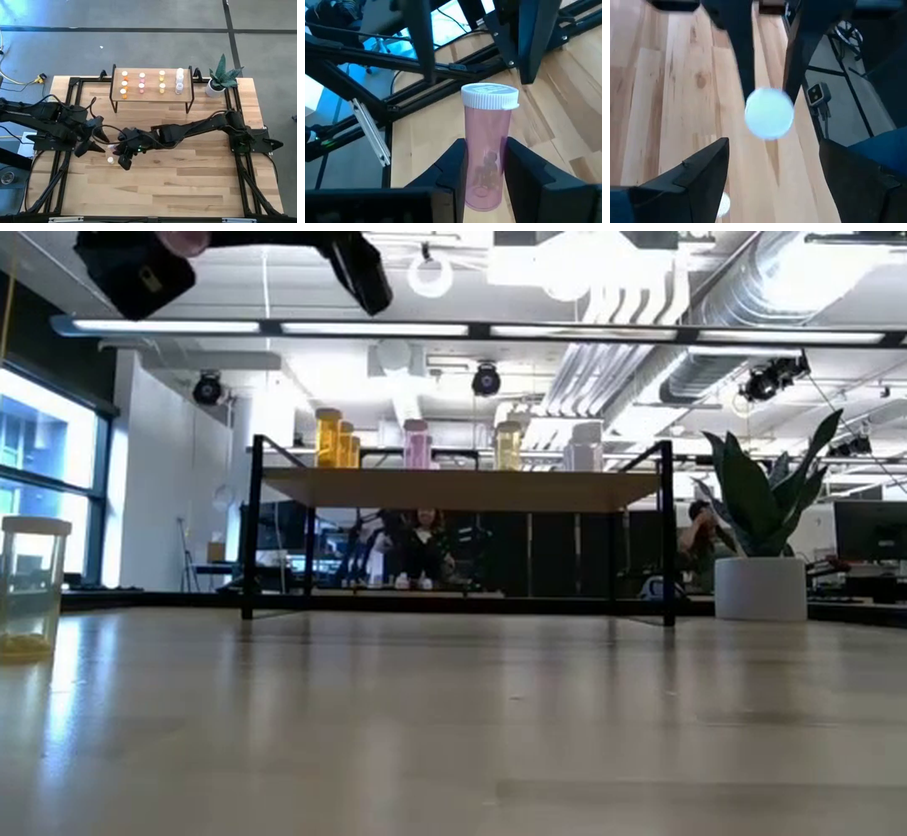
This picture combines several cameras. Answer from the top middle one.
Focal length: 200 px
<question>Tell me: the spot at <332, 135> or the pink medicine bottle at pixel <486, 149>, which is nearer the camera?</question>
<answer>The pink medicine bottle at pixel <486, 149> is in front.</answer>
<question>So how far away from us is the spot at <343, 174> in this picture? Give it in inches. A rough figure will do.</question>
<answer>That's 67 in.</answer>
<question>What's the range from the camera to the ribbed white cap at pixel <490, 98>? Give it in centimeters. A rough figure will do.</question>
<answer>It's roughly 9 cm from the lens.</answer>
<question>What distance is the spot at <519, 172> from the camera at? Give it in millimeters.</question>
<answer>74 mm or so.</answer>
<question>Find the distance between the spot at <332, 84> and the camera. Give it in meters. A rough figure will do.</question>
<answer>The spot at <332, 84> sits about 0.38 m away.</answer>
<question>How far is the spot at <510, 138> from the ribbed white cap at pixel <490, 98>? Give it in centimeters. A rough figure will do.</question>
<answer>Close to 3 cm.</answer>
